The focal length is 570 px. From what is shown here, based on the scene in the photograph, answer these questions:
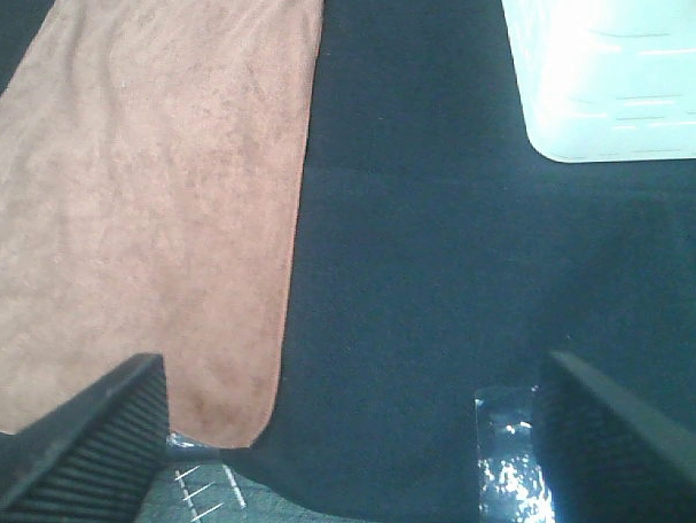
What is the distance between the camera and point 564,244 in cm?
41.6

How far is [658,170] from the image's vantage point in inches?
17.15

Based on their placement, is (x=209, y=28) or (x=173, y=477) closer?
(x=173, y=477)

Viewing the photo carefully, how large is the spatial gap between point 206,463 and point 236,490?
26 mm

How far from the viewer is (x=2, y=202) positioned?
1.534 feet

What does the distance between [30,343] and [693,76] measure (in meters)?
0.482

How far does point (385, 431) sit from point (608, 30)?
27.7cm

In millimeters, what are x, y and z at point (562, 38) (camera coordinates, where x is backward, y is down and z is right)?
(-350, -137, 131)

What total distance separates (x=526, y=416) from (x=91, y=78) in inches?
17.81

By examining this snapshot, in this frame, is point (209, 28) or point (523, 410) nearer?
point (523, 410)

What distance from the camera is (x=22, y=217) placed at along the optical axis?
46.1 cm

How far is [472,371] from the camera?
38.6 cm

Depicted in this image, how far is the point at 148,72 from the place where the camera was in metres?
0.508

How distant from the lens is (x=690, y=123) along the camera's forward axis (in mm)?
399

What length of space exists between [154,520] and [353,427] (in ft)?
0.449

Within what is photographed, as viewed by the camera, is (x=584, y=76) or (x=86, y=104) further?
(x=86, y=104)

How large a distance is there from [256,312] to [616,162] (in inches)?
11.62

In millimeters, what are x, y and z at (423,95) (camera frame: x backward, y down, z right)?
(-477, -139, 63)

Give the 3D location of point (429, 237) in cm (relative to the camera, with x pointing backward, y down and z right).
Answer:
(-42.6, -1.8, 6.1)

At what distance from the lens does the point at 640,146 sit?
0.424 metres

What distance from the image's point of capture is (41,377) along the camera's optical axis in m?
0.408
